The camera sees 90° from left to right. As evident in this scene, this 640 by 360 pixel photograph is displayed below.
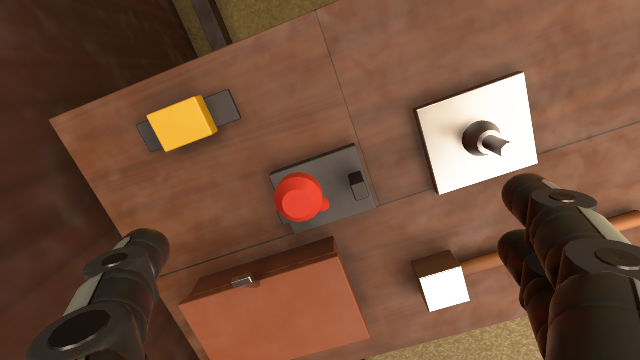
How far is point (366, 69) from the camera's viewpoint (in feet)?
1.17

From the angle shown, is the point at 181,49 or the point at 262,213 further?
the point at 181,49

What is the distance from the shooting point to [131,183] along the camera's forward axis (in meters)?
0.41

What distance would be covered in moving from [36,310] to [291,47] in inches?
16.09

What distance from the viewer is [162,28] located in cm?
89.6

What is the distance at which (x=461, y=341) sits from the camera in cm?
147.0

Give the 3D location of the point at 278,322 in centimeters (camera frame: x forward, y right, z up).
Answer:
(39.9, -5.2, -17.8)

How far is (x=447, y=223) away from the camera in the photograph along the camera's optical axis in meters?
0.42

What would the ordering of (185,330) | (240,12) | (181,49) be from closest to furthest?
1. (185,330)
2. (181,49)
3. (240,12)

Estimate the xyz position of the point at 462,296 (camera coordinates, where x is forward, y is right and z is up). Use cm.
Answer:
(40.6, 18.1, -14.8)

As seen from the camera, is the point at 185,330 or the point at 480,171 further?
the point at 185,330

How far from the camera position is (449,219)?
41.6cm

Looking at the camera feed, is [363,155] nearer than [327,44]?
No

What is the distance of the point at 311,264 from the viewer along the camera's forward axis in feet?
1.22

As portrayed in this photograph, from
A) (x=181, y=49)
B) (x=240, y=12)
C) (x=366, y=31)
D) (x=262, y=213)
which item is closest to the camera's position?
(x=366, y=31)

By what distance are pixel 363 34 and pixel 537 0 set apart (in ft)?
0.60

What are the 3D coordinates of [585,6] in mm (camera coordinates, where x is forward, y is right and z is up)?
(334, 278, 181)

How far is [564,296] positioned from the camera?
0.06 m

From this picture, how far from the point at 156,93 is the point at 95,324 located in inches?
13.85

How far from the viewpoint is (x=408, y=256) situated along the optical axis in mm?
434

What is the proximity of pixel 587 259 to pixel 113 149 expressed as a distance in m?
0.45

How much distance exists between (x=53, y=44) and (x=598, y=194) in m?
0.81

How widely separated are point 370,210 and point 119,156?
0.32 meters
